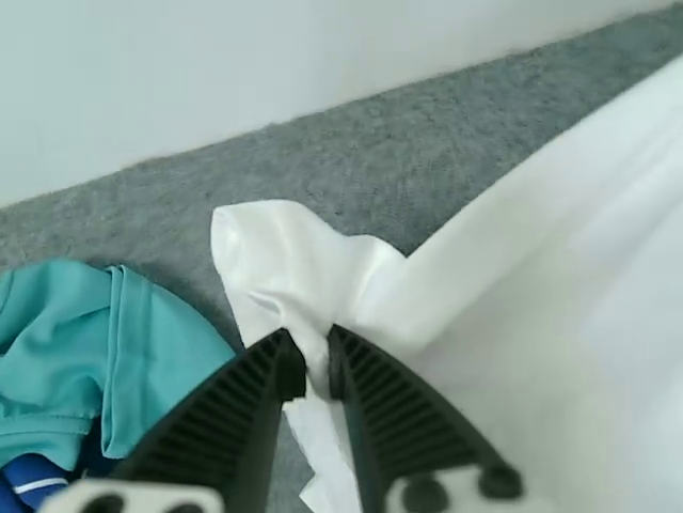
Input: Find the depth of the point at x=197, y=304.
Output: ~33.5cm
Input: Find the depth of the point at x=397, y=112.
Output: ~39.7cm
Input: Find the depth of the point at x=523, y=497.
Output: ~7.3cm
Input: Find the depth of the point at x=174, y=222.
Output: ~37.5cm
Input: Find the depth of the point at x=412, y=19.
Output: ~37.0cm
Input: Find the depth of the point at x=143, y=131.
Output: ~39.1cm
